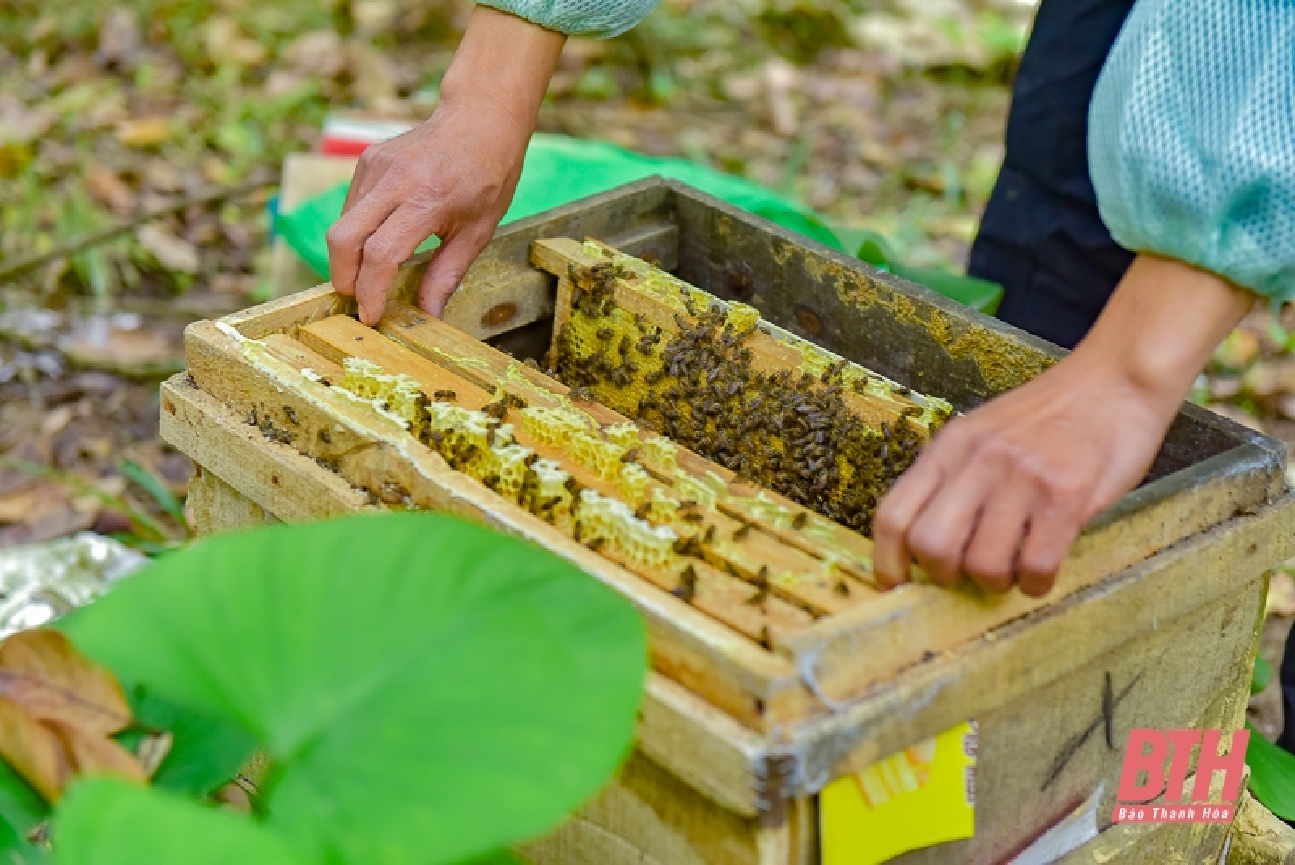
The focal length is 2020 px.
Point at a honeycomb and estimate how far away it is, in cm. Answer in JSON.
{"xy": [737, 394], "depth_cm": 138.7}
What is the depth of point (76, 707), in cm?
108.5
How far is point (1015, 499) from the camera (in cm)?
108.6
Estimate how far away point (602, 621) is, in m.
0.99
